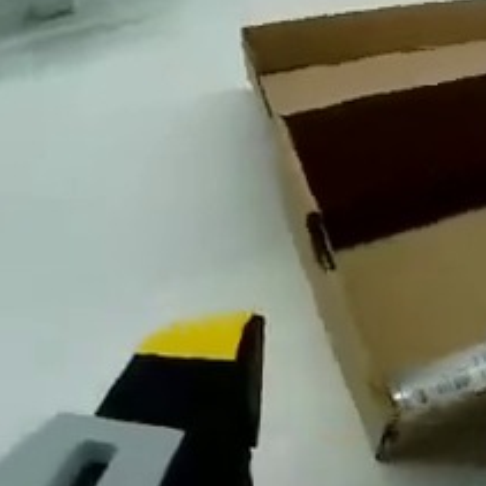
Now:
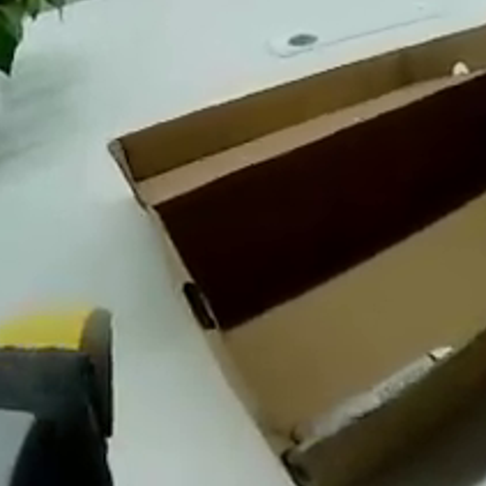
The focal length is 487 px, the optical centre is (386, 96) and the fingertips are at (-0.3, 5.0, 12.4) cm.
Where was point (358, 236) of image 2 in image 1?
[475, 182]
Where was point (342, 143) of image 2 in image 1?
[480, 87]
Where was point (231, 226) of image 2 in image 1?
[357, 151]
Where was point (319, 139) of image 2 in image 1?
[459, 78]
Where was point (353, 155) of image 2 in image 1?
out of view
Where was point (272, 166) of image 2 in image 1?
[408, 97]
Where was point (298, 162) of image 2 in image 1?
[434, 97]
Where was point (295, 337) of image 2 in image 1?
[401, 278]
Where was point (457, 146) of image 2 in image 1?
out of view
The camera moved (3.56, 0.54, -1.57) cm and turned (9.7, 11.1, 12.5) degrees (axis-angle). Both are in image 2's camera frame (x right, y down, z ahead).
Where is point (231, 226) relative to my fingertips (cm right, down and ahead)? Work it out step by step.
Same point in image 1: (357, 151)
Lens distortion: too large to triangulate
Depth ≈ 26.1 cm
Right of the camera ≈ -8.9 cm
Down from the camera ≈ 7.5 cm
Offset = (right, down, depth) − fingertips = (-8.9, 7.5, 26.1) − (-0.3, 5.0, 12.4) = (-8.6, 2.5, 13.7) cm
Between the fingers? no
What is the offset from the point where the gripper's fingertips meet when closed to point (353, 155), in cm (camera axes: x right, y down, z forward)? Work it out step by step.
Same point in image 1: out of view, so can't triangulate
Depth ≈ 30.4 cm
Right of the camera = (x − centre x) × depth ÷ focal length = (353 − 386) × 30.4 ÷ 487 = -2.1 cm
Down from the camera = (y − centre y) × depth ÷ focal length = (155 − 96) × 30.4 ÷ 487 = 3.7 cm
Offset = (right, down, depth) − fingertips = (-2.1, 3.7, 30.4) − (-0.3, 5.0, 12.4) = (-1.8, -1.3, 18.0) cm
Between the fingers? no
